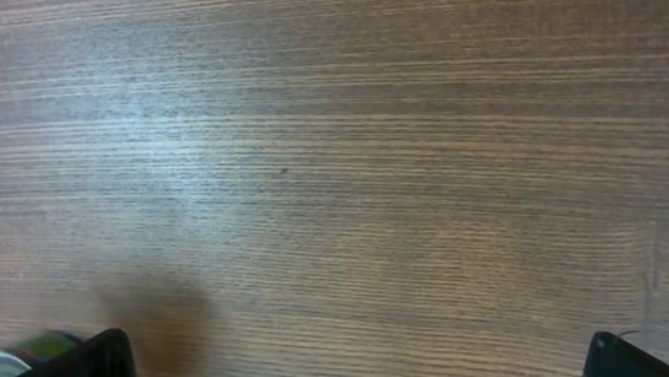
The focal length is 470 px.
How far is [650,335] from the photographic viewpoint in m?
0.196

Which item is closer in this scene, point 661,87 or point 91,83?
point 661,87

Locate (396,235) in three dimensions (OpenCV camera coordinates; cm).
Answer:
(3.0, 2.2, 22.3)

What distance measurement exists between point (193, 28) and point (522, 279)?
0.205 meters

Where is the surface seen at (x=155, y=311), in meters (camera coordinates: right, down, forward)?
(-0.096, 0.066, 0.259)

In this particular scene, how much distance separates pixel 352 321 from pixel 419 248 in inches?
1.92

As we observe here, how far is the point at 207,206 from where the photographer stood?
24.9 cm

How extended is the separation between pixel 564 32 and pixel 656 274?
113mm

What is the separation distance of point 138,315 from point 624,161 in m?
0.255

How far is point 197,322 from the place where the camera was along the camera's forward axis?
0.253 metres

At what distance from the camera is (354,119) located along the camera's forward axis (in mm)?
227

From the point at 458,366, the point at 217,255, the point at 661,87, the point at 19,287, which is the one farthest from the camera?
the point at 19,287

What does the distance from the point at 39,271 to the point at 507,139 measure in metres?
0.267

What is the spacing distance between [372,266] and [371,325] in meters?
0.029

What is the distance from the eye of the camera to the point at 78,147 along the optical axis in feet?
0.880

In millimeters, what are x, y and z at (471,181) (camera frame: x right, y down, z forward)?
(63, -3, 213)

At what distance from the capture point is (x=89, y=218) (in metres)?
0.268

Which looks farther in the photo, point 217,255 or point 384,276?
point 217,255

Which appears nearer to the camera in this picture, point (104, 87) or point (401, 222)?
point (401, 222)

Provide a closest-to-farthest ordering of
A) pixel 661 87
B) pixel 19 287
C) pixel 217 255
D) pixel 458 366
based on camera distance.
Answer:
pixel 661 87
pixel 458 366
pixel 217 255
pixel 19 287

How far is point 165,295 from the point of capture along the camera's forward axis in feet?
0.844

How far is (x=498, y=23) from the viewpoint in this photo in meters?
0.207

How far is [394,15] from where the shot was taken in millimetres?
220
